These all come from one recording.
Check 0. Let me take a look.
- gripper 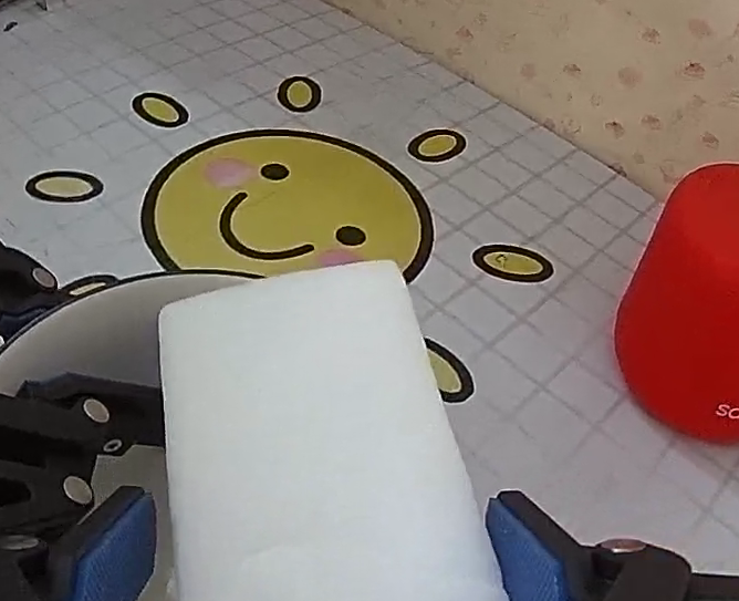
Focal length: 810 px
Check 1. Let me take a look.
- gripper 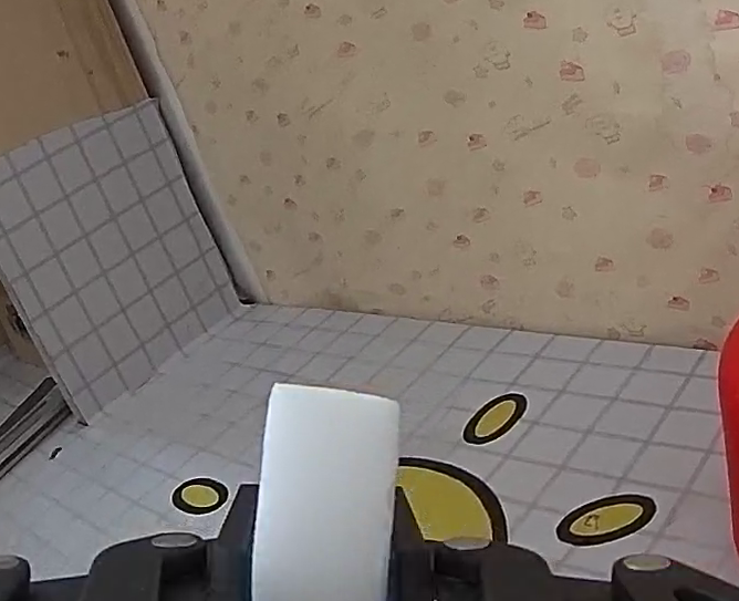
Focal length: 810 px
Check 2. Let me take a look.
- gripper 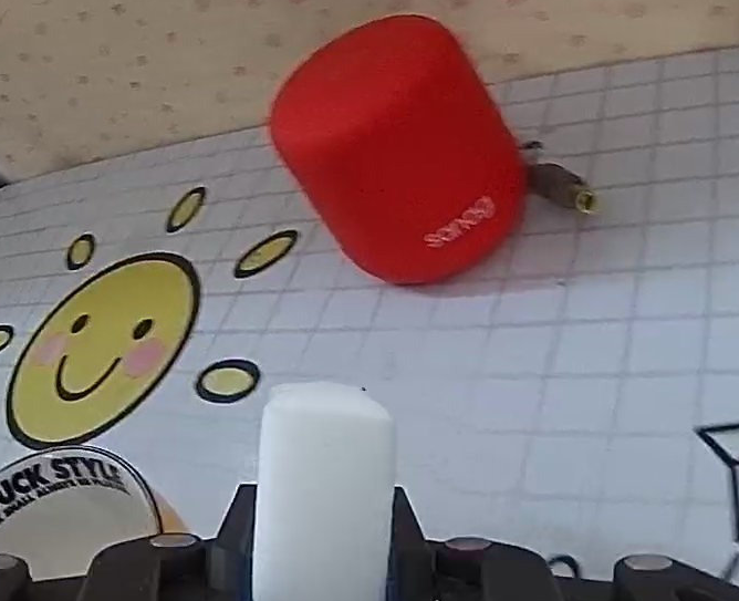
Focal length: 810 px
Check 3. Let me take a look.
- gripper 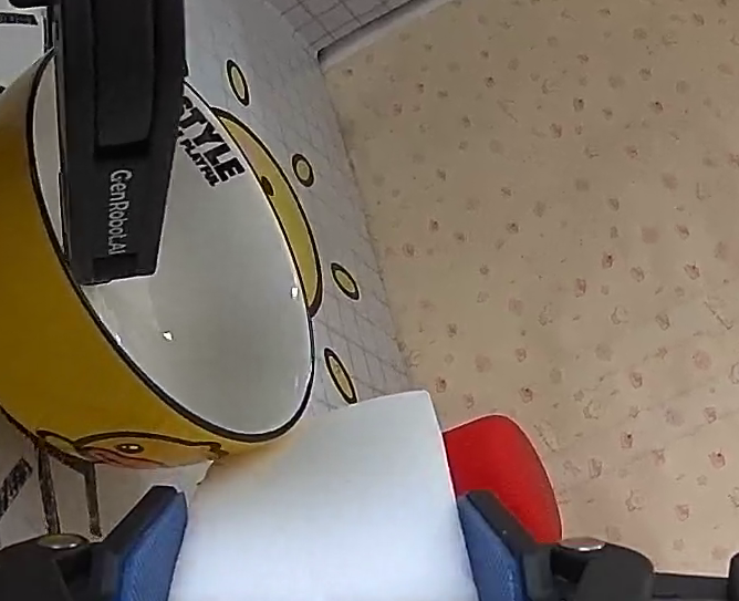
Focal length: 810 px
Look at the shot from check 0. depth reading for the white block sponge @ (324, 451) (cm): 14.2
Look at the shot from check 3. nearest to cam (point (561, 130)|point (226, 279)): point (226, 279)
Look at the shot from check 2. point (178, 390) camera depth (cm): 33.9
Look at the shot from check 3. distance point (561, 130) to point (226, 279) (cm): 35.0
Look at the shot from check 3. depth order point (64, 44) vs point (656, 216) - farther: point (656, 216)
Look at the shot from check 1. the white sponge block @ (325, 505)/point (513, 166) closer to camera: white sponge block @ (325, 505)
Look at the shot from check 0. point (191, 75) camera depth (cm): 41.0
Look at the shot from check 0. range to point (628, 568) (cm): 9.1
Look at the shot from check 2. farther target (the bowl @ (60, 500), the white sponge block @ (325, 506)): bowl
